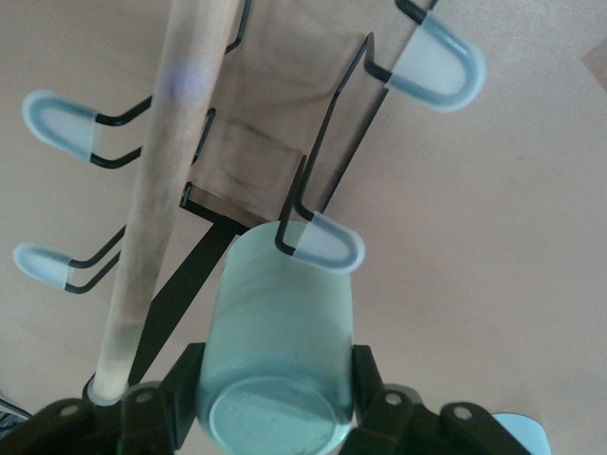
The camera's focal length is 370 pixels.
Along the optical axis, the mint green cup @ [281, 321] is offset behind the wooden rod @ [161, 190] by 3.0 cm.
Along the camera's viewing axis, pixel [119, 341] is 14.0 cm out.
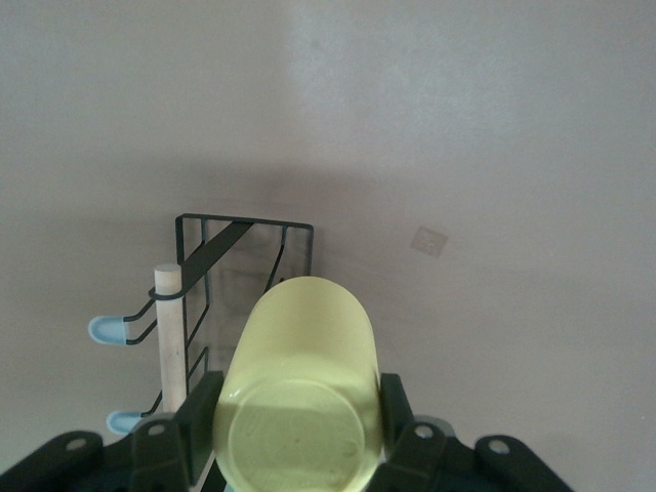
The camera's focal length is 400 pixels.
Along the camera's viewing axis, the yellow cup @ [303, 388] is 13.0 cm out.
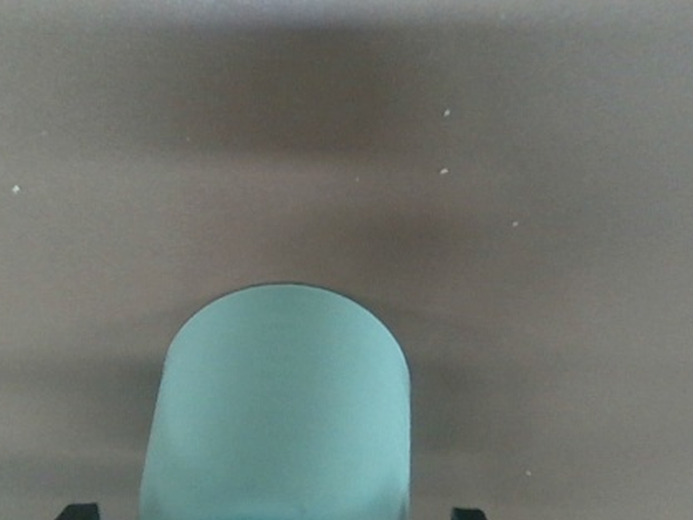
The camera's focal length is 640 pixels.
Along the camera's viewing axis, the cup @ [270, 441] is 13.2 cm out.
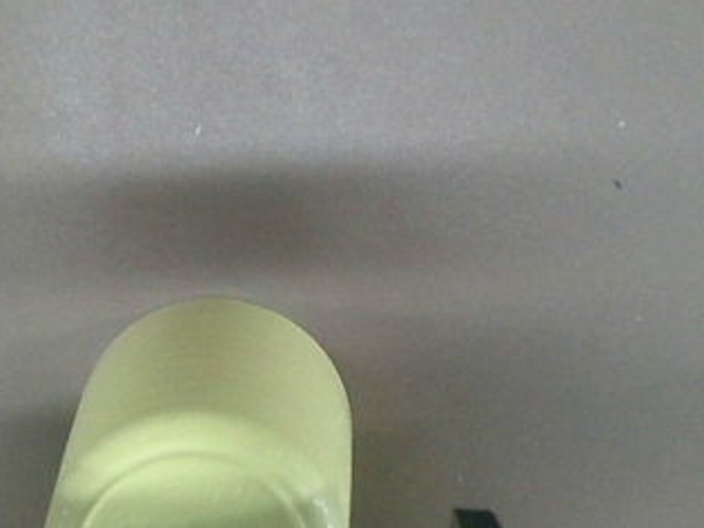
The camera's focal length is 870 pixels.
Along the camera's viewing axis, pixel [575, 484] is 25.1 cm out.
